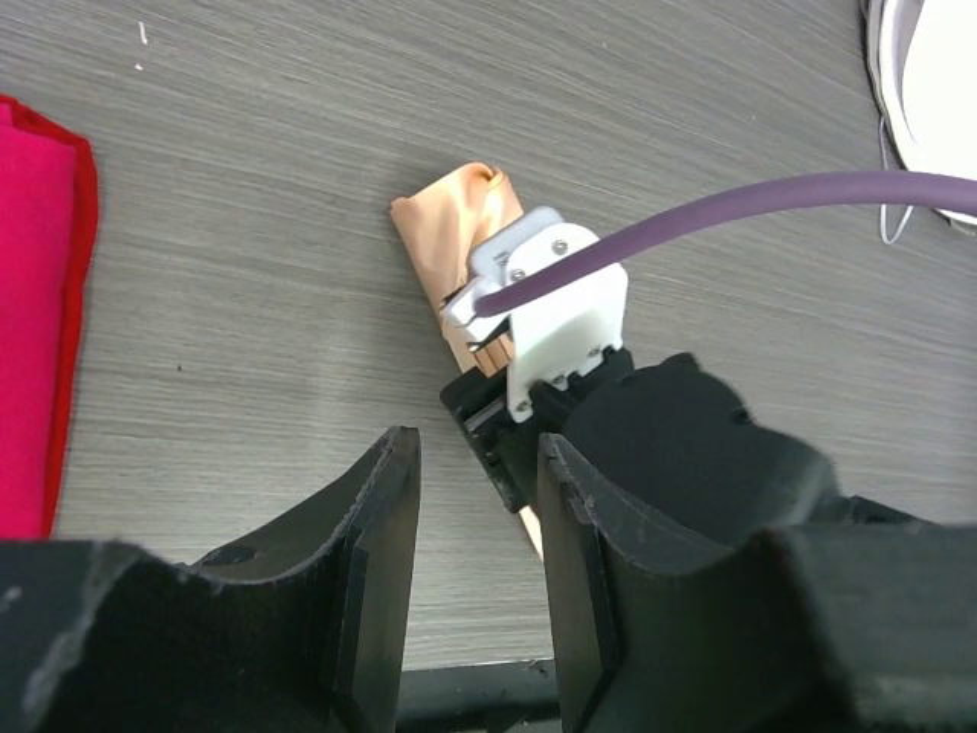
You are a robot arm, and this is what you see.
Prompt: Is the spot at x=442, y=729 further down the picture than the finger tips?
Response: yes

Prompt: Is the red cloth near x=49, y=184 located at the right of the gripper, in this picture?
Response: no

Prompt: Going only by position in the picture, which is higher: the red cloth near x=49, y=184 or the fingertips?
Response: the red cloth near x=49, y=184

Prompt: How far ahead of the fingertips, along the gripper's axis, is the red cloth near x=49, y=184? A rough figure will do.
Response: 15 cm

